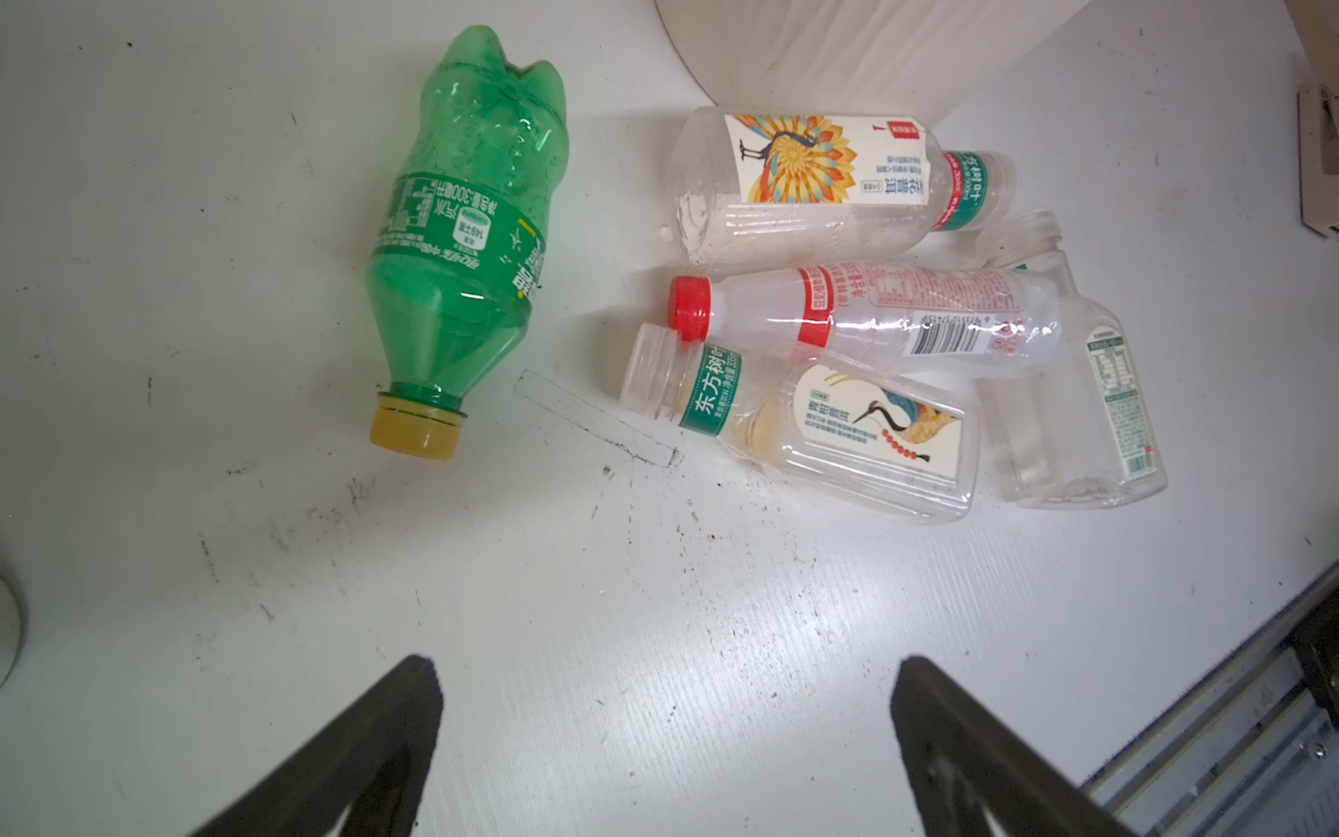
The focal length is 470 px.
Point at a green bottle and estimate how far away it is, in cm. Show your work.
Pixel: (457, 257)
Opposite edges: (406, 452), (509, 64)
Span in the image = sqrt((509 - 406)^2 + (452 - 64)^2) = 401 px
Actual span ≈ 15.1 cm
Distance = focal length * actual span / span in the image = 470 * 15.1 / 401 = 17.7 cm
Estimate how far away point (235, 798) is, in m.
0.178
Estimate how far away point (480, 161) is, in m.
0.177
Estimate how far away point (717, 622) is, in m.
0.236
